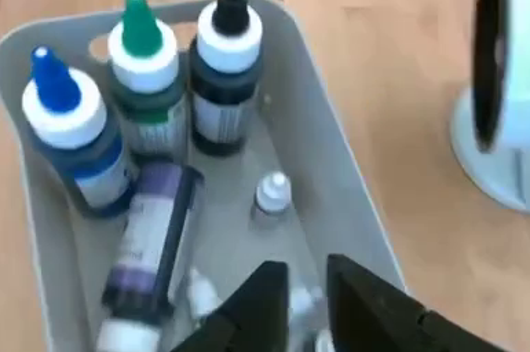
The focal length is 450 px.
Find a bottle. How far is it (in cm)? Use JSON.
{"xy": [226, 46], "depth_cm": 18.3}
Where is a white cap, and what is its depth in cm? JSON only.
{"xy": [128, 341], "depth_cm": 20.4}
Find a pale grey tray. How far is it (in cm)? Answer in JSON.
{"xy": [296, 143], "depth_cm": 24.4}
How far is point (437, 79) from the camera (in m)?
0.318
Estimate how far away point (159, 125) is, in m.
0.204
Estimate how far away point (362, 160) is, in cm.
28.5
